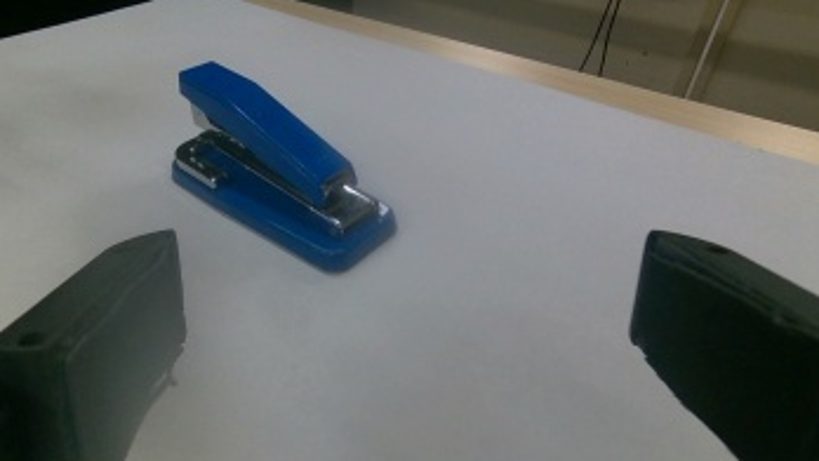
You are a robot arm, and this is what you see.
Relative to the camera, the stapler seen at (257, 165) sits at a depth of 26.2 centimetres.
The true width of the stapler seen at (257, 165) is 5.8 centimetres.
